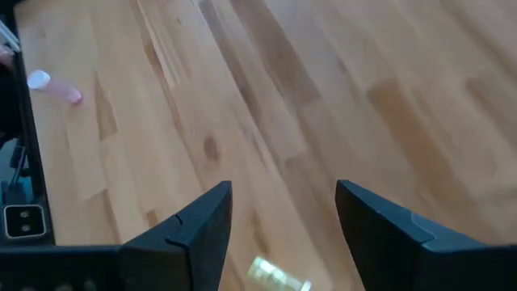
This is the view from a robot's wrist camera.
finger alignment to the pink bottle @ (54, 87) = left: 11.9 in; up: 0.2 in
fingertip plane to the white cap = 10.1 in
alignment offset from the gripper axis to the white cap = left: 12.2 in; up: 0.7 in
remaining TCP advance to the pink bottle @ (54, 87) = 10.5 in
